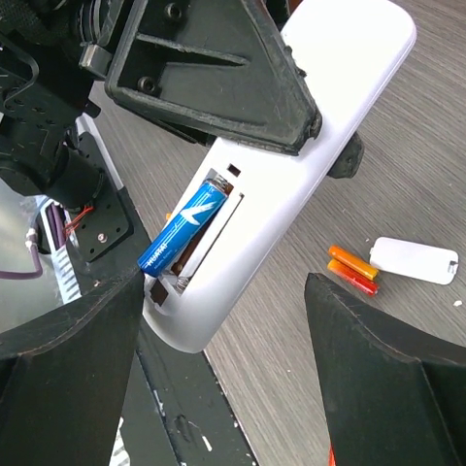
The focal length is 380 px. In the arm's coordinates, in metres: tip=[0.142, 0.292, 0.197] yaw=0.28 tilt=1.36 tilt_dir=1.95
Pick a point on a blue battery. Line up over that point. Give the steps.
Blue battery: at (185, 228)
Where the gripper would land: (223, 278)
Error right in the image ≈ -0.004 m
Error up in the image ≈ 0.013 m
Image right, in the arm's axes = (cos(yaw), sin(yaw)) = (cos(0.28), sin(0.28)) = (0.961, 0.276)
Image up, in the arm's axes = (-sin(yaw), cos(yaw)) = (-0.276, 0.961)
Move = error right × image right + error up × image up = -0.004 × (0.961, 0.276) + 0.013 × (-0.276, 0.961) = (-0.007, 0.011) m
New position = tip + move = (0.142, 0.292) + (-0.007, 0.011) = (0.135, 0.303) m
Length of the move = √((-0.007)² + 0.011²) = 0.013 m
Already lined up (within 0.02 m)? 0.013 < 0.02, so yes
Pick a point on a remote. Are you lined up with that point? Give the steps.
Remote: at (307, 165)
Where the gripper would land: (223, 278)
Error right in the image ≈ 0.043 m
Error up in the image ≈ 0.023 m
Image right, in the arm's axes = (cos(yaw), sin(yaw)) = (cos(0.28), sin(0.28)) = (0.961, 0.276)
Image up, in the arm's axes = (-sin(yaw), cos(yaw)) = (-0.276, 0.961)
Move = error right × image right + error up × image up = 0.043 × (0.961, 0.276) + 0.023 × (-0.276, 0.961) = (0.035, 0.034) m
New position = tip + move = (0.142, 0.292) + (0.035, 0.034) = (0.177, 0.326) m
Length of the move = √(0.035² + 0.034²) = 0.049 m
Lined up (within 0.02 m)? 0.049 ≥ 0.02, so no
